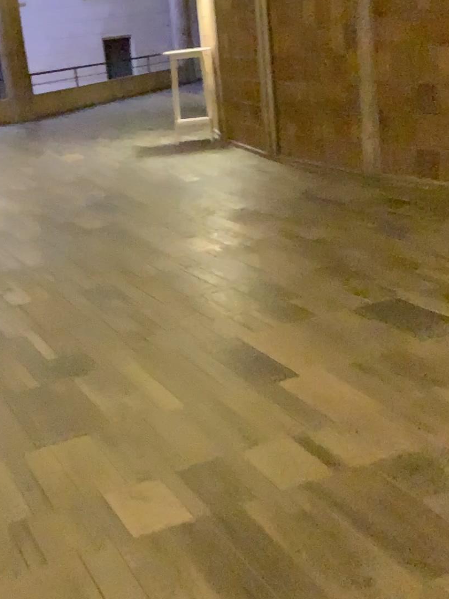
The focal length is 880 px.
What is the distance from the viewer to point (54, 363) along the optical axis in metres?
4.05

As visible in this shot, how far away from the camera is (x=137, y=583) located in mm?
2387

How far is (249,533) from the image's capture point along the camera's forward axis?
8.48 ft

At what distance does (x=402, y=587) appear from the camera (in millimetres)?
2284

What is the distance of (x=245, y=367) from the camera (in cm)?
381

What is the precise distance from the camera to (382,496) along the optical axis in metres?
2.72

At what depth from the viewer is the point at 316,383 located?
3.58 m

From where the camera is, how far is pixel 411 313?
433cm

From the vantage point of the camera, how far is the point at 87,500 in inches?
112
